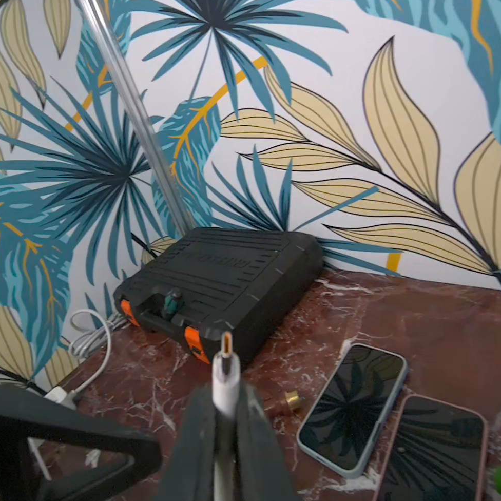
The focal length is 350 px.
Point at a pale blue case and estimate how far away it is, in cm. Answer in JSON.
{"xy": [352, 409], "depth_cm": 39.2}
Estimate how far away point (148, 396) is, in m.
0.543
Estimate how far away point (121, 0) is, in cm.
73.0
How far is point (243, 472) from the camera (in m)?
0.065
